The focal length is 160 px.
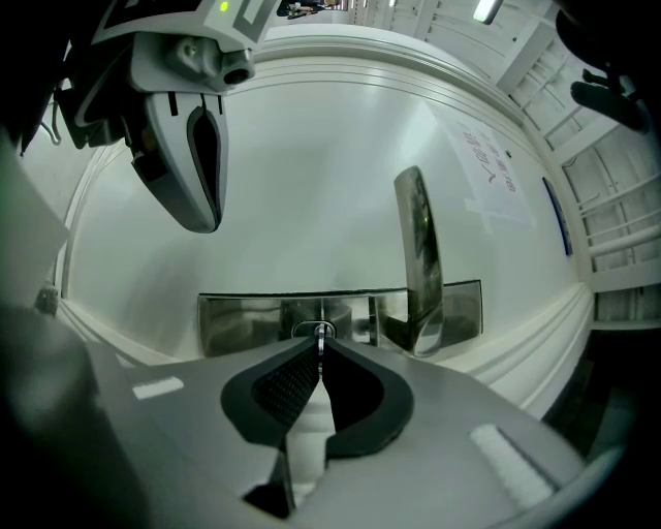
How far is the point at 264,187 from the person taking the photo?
0.560ft

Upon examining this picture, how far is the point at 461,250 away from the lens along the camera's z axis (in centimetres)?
16.2

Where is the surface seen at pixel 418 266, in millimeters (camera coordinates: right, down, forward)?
(59, 3, 93)

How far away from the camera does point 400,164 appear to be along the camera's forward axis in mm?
182

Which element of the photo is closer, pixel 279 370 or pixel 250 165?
pixel 279 370

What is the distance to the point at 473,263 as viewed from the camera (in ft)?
0.521

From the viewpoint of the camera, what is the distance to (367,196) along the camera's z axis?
0.171 metres

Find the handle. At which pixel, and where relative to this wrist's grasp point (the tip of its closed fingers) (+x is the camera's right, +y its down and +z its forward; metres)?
[418, 248], offset (0.066, -0.061, -0.013)

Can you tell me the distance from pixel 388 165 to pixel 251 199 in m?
0.180

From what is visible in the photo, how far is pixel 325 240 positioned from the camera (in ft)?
0.524

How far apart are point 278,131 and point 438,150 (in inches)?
10.08

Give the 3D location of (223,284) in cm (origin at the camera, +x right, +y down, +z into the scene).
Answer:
(-11.2, 2.5, 14.7)

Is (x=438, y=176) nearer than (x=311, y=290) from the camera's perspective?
No

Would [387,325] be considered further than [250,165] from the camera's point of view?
No

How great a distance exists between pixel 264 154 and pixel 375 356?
0.825 ft

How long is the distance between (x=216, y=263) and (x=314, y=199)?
0.431 feet

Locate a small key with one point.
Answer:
[322, 333]

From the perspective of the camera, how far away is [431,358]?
5.15 inches

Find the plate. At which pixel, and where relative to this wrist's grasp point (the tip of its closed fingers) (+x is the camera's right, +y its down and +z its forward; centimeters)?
(249,319), offset (-6.8, 0.3, 2.7)

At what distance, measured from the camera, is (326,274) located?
15.3 cm
